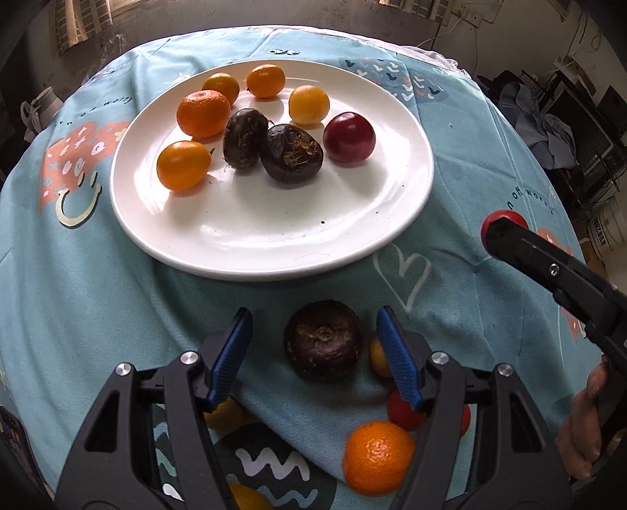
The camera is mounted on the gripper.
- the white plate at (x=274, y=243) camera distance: 5.6 in.
